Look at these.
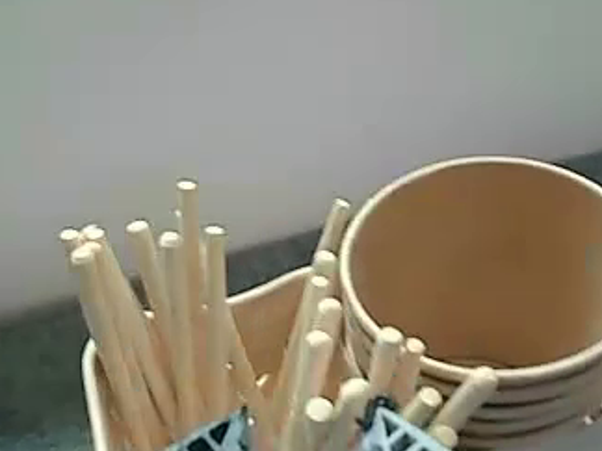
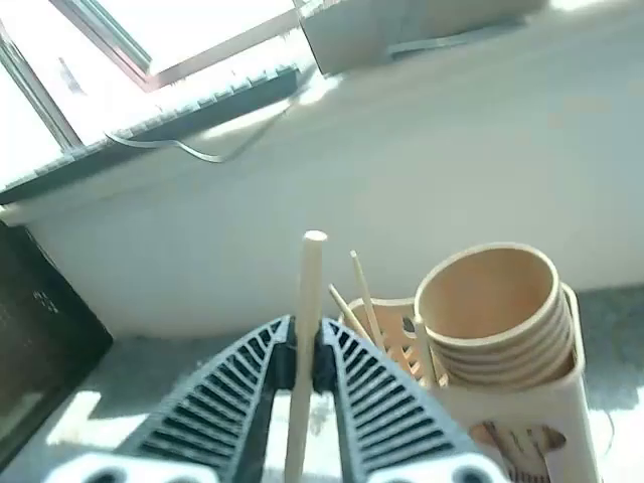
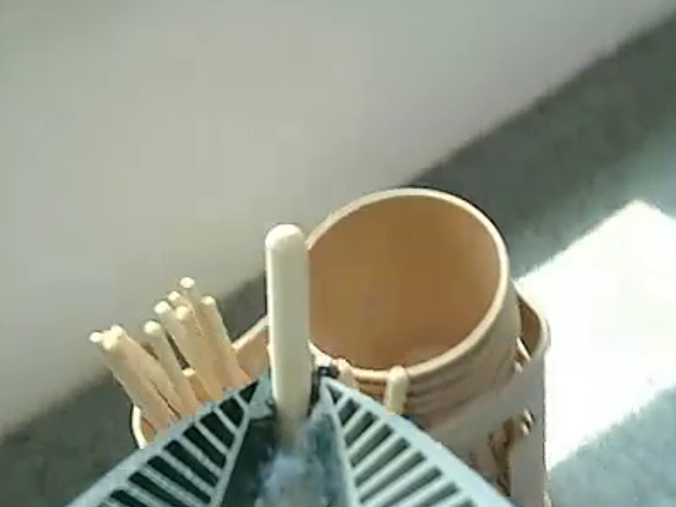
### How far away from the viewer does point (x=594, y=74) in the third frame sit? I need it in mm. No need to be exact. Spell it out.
five hundred ninety-five millimetres

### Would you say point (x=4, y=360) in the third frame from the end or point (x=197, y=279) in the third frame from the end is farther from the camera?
point (x=4, y=360) in the third frame from the end

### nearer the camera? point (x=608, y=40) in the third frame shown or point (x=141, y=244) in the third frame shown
point (x=141, y=244) in the third frame shown

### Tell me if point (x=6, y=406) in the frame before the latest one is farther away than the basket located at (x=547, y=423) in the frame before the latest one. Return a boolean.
true

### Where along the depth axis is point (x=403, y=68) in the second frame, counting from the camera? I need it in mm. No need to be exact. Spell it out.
three hundred forty-eight millimetres

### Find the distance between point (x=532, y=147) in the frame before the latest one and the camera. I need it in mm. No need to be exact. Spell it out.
three hundred eighty-five millimetres

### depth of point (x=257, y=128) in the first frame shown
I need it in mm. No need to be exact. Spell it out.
four hundred twenty-four millimetres

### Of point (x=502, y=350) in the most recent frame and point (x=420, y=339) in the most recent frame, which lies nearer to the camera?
point (x=502, y=350) in the most recent frame

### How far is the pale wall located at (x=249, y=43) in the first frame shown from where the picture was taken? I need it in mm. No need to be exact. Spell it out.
three hundred eighty-nine millimetres

